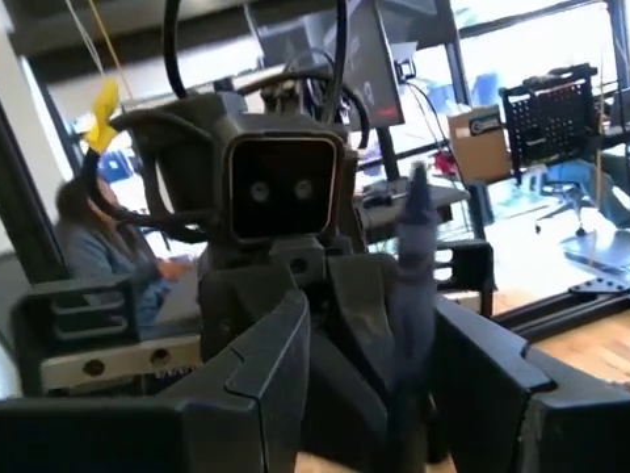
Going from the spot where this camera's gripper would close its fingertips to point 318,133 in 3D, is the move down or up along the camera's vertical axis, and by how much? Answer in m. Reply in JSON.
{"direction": "up", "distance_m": 0.059}

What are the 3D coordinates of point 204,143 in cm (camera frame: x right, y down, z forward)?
(-5.5, -4.6, 21.2)

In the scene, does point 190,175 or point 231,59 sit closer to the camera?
point 190,175

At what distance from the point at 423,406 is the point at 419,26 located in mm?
3851

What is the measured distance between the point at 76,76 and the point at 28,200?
3.30 meters

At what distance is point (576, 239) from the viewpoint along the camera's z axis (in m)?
3.06

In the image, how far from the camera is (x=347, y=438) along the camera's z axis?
0.333ft

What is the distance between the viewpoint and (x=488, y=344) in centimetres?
7.4

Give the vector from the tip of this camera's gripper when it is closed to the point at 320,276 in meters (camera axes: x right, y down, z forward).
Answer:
(-0.012, -0.004, 0.050)

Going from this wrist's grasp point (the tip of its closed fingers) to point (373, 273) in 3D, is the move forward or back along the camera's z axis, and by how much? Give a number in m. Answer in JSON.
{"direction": "forward", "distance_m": 0.044}

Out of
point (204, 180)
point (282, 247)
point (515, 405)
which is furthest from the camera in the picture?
point (204, 180)

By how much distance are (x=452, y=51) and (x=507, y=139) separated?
1.61 meters

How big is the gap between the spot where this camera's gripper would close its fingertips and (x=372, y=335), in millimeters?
21

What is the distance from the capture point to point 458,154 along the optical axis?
2.31 metres

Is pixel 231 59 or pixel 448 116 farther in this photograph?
pixel 231 59

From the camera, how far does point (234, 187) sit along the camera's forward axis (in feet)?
0.54

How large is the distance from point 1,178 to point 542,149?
2307 mm

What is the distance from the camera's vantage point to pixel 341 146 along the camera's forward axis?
6.78 inches

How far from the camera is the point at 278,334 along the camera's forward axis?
0.259 feet

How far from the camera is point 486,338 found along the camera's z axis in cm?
7.6

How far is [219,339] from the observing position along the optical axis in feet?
0.45

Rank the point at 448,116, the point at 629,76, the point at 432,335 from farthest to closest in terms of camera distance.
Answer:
the point at 629,76, the point at 448,116, the point at 432,335

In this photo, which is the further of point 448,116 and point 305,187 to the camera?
point 448,116

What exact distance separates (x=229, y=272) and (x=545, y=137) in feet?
7.90

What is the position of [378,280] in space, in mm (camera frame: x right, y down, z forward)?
(23, 16, 151)

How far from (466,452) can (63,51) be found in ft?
12.84

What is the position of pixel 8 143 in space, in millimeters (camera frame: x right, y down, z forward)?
(-340, -103, 479)
